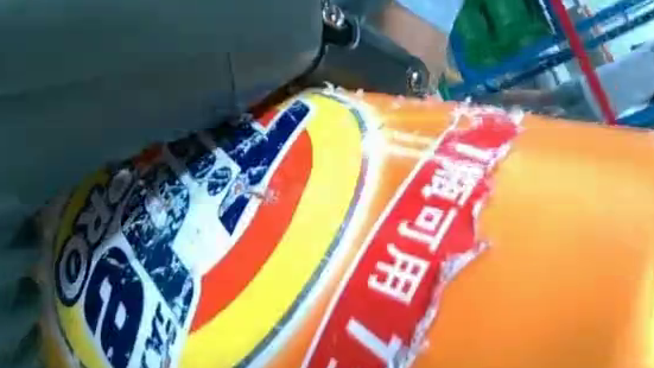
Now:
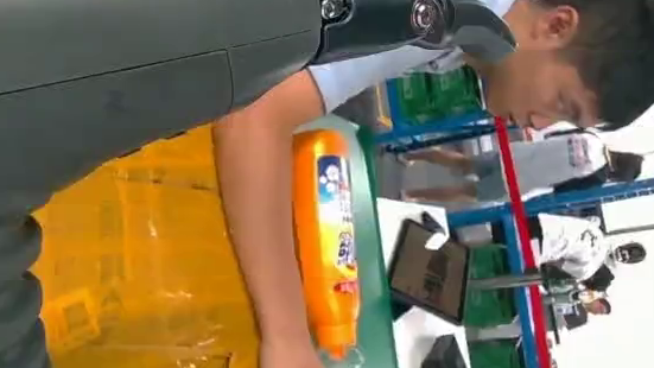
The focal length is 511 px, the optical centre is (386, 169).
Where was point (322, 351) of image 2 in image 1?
hidden
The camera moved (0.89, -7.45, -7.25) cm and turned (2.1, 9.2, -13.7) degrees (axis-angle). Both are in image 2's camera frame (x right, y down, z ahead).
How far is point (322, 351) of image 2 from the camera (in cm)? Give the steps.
Match in image 1: hidden, so can't triangulate
Estimated depth: about 57.0 cm
